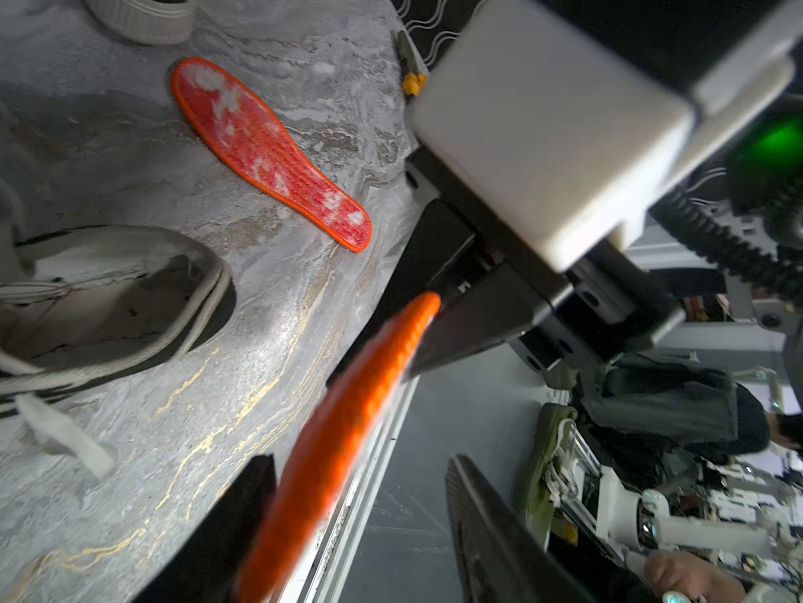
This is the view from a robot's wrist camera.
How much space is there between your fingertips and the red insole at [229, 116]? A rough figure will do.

311 mm.

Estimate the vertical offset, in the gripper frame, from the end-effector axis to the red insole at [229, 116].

Up 78 mm.

